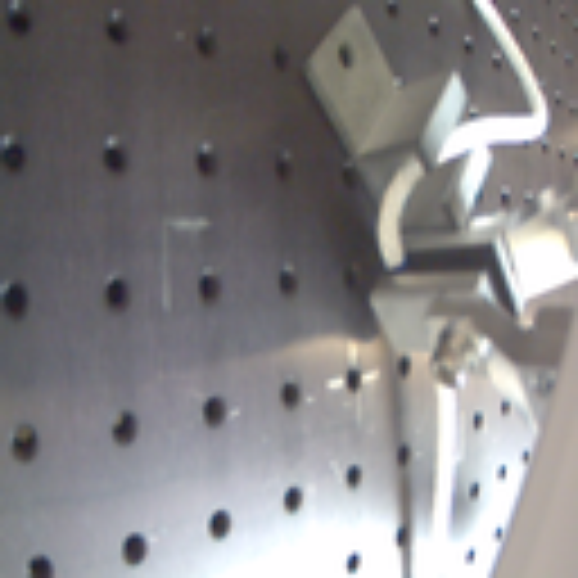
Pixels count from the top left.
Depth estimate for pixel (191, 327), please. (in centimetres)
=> 11.9 cm
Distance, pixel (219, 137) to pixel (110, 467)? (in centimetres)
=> 6.9 cm
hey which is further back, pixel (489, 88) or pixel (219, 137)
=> pixel (489, 88)
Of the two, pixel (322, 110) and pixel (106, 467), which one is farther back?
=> pixel (322, 110)
